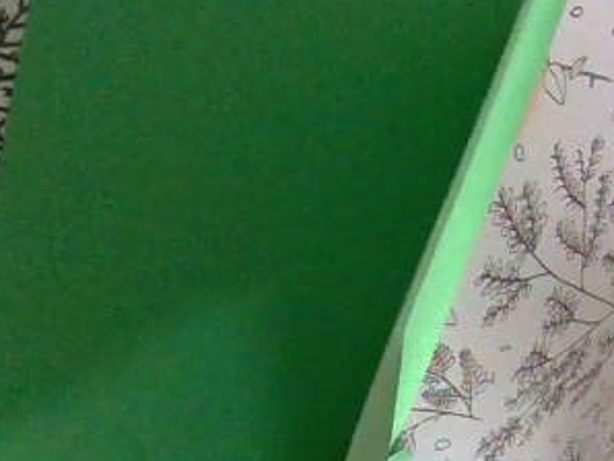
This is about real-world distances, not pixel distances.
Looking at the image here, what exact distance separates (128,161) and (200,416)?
3.9 cm

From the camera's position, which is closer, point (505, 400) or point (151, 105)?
point (151, 105)

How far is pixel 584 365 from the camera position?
225 mm

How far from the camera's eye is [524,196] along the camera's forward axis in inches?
6.76

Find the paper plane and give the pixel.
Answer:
(213,206)

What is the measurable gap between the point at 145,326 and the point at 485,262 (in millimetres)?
86

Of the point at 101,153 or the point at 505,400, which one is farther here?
the point at 505,400

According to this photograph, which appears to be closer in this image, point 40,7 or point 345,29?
point 40,7

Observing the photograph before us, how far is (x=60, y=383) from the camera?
4.18 inches

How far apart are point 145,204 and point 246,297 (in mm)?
20

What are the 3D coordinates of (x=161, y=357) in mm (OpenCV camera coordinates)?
(-20, 18, 112)

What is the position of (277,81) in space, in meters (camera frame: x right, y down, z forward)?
(-0.004, -0.020, 0.111)

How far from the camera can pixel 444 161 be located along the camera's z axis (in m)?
0.129

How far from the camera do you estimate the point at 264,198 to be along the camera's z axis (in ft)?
0.373

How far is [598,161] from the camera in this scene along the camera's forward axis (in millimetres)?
188

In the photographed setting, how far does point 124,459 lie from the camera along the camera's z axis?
4.48 inches

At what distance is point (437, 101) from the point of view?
126 millimetres
